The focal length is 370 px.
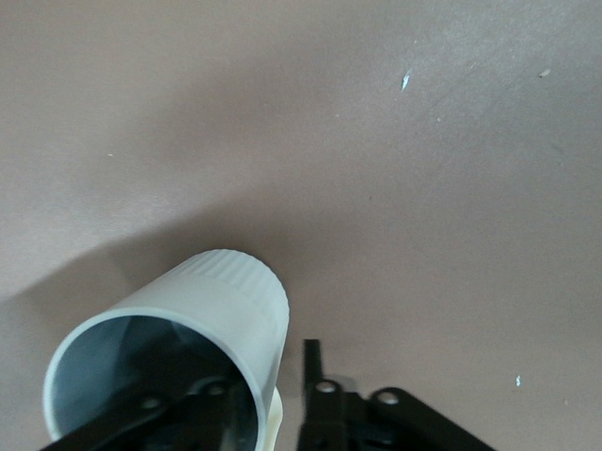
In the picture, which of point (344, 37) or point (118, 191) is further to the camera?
point (118, 191)

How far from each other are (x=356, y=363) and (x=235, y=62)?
7.23 inches

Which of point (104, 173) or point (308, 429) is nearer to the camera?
point (308, 429)

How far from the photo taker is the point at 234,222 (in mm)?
205

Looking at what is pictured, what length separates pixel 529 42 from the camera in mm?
177

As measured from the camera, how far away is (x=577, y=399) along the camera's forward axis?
21.0cm

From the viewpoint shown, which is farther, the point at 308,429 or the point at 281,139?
the point at 281,139

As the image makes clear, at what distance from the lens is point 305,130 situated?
195 mm

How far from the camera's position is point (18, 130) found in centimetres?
20.4

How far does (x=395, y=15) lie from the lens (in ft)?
0.591

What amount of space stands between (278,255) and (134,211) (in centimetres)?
8.7

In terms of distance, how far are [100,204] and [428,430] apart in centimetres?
20.0

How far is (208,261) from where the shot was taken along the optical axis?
0.186 meters

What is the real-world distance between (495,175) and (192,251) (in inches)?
6.74

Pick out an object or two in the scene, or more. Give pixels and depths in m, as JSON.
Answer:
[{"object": "cup", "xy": [201, 310], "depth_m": 0.136}]

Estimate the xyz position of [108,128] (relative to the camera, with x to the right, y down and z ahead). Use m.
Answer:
(-0.107, -0.055, 0.199)

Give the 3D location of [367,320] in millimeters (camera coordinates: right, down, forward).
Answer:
(37, 55, 212)

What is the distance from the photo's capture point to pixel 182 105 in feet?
0.640
